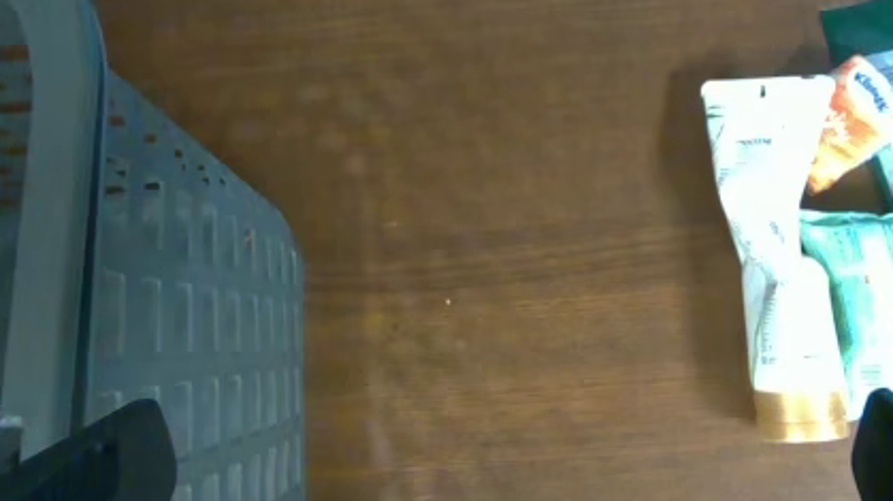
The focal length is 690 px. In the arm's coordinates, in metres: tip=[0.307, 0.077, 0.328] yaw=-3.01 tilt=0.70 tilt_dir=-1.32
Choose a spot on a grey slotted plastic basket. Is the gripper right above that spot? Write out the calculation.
Grey slotted plastic basket: at (69, 267)
Spot straight below the gripper: (571, 376)
Offset right in the image ≈ -0.113 m
Offset up in the image ≈ 0.030 m
Image right, in the arm's axes = (cos(yaw), sin(yaw)) = (cos(-3.01), sin(-3.01)) = (-0.991, -0.131)
Image up, in the arm's axes = (-sin(yaw), cos(yaw)) = (0.131, -0.991)
Move = offset right · image right + offset up · image up = -0.113 · (-0.991, -0.131) + 0.030 · (0.131, -0.991) = (0.116, -0.015) m
Goal = tip + move = (0.307, 0.077) + (0.116, -0.015) = (0.423, 0.062) m
Distance to move = √(0.116² + (-0.015)²) = 0.117 m
Lined up (within 0.02 m)? 0.117 ≥ 0.02, so no
